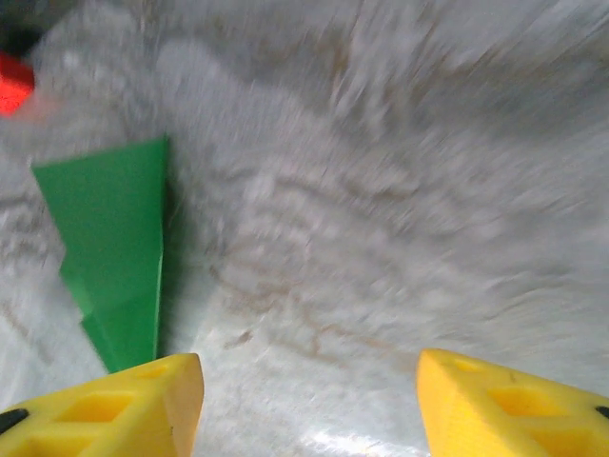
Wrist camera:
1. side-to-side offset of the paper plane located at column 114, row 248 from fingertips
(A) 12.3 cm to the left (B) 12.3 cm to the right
A
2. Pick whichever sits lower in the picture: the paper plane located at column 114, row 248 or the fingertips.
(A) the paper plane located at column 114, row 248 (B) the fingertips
B
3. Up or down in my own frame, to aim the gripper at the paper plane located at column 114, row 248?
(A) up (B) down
B
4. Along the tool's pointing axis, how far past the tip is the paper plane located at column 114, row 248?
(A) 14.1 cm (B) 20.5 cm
A
